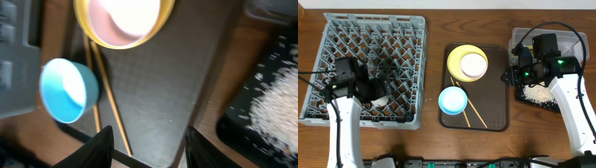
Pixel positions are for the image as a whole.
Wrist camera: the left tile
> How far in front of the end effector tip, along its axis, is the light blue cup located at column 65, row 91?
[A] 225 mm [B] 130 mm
A
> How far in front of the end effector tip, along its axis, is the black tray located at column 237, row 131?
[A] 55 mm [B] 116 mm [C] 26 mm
B
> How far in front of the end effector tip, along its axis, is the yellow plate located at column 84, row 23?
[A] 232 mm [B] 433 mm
A
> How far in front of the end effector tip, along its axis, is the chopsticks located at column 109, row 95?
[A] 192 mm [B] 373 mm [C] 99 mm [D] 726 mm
A
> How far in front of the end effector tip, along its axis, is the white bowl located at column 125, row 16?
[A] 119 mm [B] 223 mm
B
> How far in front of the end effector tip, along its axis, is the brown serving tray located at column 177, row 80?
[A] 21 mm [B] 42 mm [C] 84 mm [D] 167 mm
D
